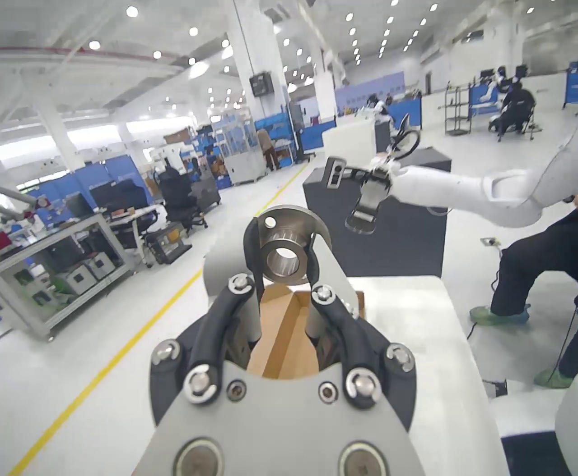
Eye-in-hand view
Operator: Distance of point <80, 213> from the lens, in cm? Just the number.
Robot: 282.2
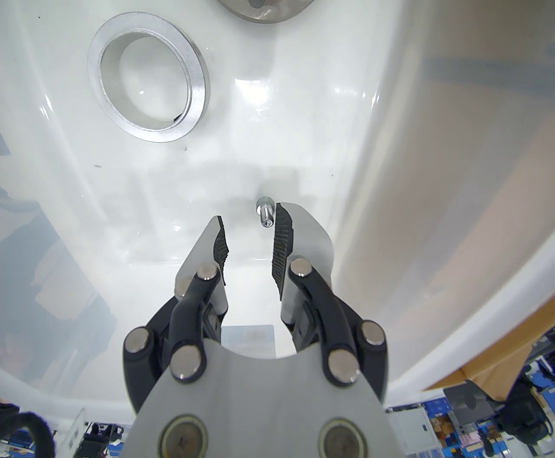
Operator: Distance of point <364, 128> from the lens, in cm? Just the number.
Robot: 11.4
